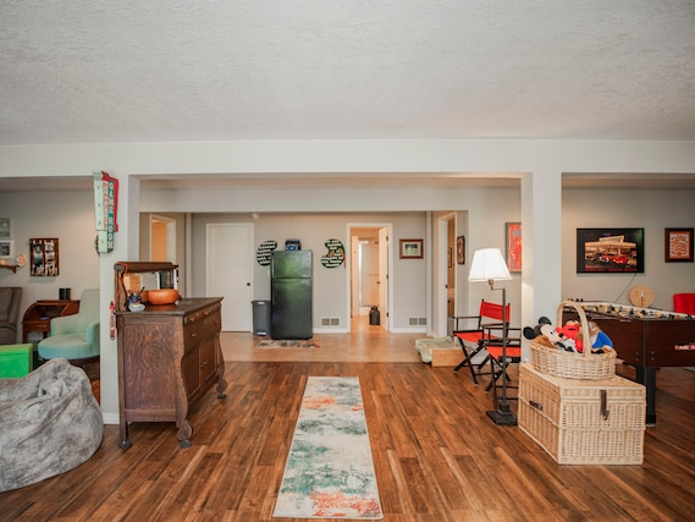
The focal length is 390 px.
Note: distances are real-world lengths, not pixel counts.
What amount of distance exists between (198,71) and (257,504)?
2.33 m

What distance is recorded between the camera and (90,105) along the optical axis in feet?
8.22

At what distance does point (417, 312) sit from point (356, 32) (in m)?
5.95

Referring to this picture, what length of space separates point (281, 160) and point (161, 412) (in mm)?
2152

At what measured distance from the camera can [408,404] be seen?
11.8 feet

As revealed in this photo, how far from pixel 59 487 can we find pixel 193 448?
774 mm

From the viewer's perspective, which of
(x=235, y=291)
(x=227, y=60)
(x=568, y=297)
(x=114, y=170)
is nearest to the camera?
(x=227, y=60)

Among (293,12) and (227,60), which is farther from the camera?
(227,60)

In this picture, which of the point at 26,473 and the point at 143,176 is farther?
the point at 143,176

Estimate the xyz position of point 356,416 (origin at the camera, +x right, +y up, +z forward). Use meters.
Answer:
(0.07, -1.29, 3.29)

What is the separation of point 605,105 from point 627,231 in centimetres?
369

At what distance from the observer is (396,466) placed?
8.22 feet

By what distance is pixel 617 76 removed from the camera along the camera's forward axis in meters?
2.23

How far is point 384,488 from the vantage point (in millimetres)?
2259

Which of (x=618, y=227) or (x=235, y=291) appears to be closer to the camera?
(x=618, y=227)

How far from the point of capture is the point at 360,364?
4.96 m

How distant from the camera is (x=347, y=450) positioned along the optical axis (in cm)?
270

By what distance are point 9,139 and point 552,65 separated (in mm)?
3991

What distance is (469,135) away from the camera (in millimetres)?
3239

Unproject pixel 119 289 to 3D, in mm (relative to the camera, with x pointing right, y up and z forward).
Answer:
(-1682, -207, 2828)

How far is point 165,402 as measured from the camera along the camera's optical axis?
110 inches

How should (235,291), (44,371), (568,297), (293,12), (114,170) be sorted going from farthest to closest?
1. (235,291)
2. (568,297)
3. (114,170)
4. (44,371)
5. (293,12)

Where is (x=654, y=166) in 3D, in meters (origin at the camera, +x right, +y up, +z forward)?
(2.58, 0.79, 3.44)
